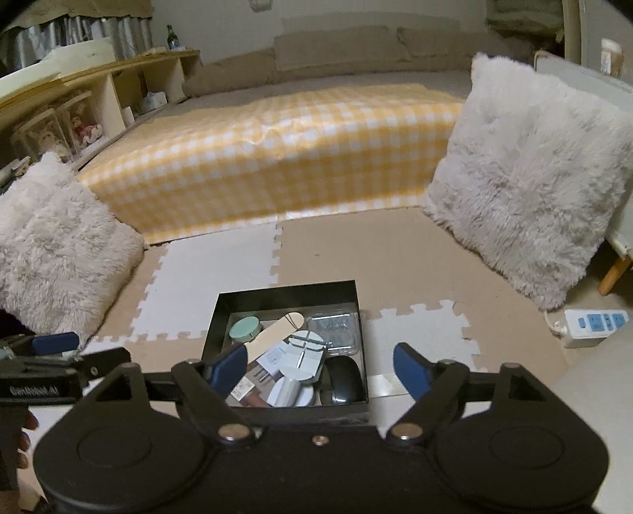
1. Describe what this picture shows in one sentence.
A black gripper with blue tips is held over an open black box of small household items on a beige and white foam mat floor, with fluffy white cushions on either side and a yellow checked cloth hanging over a bed or couch behind.
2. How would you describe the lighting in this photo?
Dim indoor lighting
3. checking depth order, the foam floor mat @ [395, 253] or the black box @ [222, 316] nearer the camera? Reply in plain English.
It's the black box.
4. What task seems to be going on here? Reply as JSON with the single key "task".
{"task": "picking up or sorting small items in an open box"}
